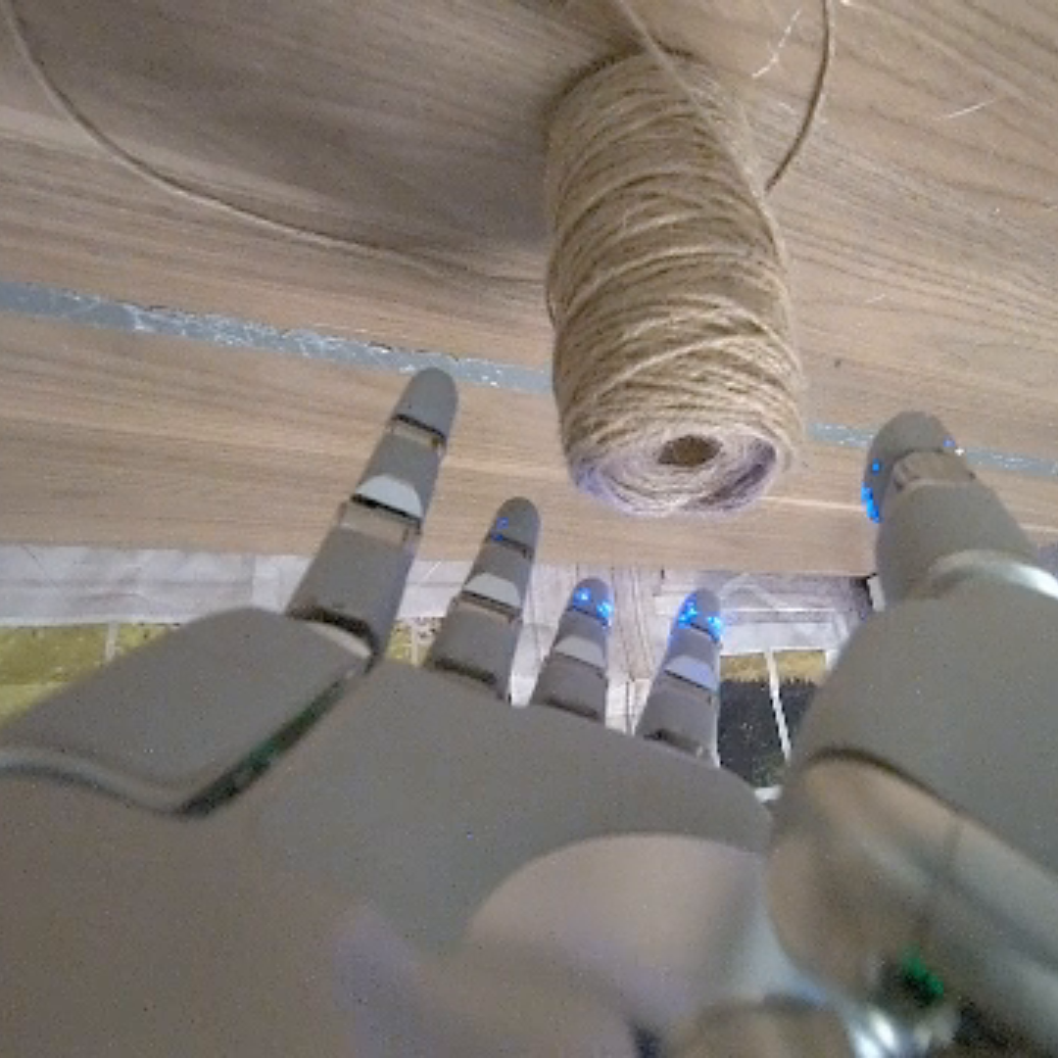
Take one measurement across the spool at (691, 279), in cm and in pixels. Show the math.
Real span ≈ 6.4 cm
Opposite edges: (546, 290), (787, 273)
Span in the image = √((787 - 546)² + (290 - 273)²) = 242 px
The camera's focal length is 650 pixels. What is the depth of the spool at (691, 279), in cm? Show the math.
Depth = focal length × real span / span in the image = 650 × 6.4 / 242 = 17.2 cm
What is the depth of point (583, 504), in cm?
47.1
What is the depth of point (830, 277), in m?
0.280
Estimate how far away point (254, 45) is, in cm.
17.0
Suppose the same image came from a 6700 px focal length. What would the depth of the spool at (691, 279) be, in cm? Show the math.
Depth = focal length × real span / span in the image = 6700 × 6.4 / 242 = 177.2 cm
